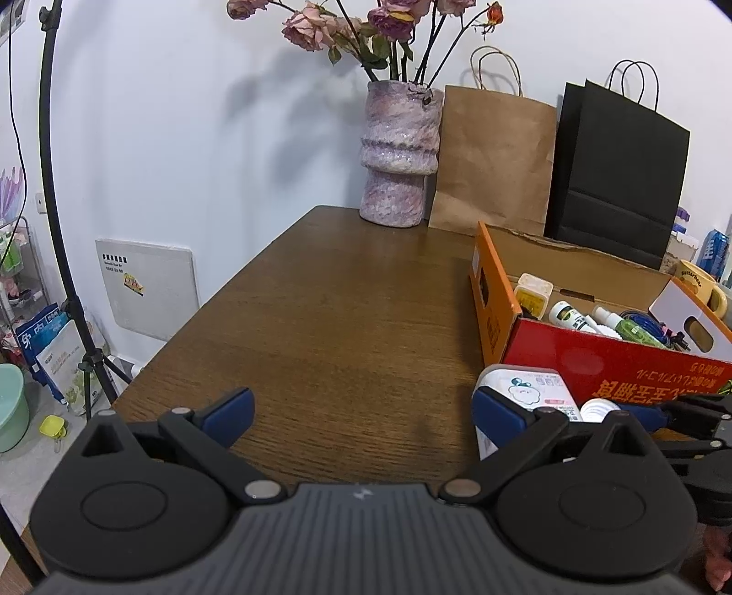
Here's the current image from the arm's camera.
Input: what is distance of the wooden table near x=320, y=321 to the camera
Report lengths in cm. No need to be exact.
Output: Around 31 centimetres
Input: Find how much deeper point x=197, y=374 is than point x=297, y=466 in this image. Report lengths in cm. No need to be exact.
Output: Around 5 centimetres
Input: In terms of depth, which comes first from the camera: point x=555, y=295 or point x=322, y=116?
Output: Point x=555, y=295
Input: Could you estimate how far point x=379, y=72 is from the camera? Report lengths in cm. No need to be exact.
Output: Around 47 centimetres
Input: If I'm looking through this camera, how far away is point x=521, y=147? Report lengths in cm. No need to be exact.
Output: Around 49 centimetres
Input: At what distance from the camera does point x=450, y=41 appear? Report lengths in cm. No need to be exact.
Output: Around 47 centimetres
